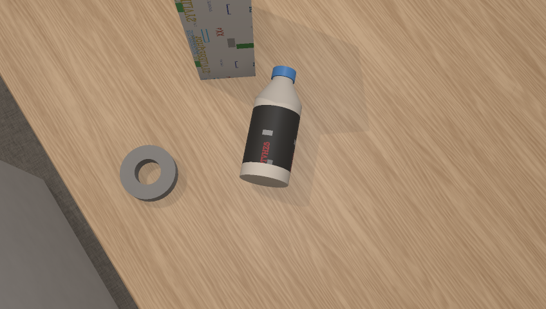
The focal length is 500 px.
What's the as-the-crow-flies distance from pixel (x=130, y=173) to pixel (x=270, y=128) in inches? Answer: 7.1
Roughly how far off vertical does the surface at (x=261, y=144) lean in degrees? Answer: 71
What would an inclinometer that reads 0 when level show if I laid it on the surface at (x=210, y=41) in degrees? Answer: 90
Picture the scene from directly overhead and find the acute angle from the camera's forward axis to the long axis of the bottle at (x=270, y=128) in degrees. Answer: 8
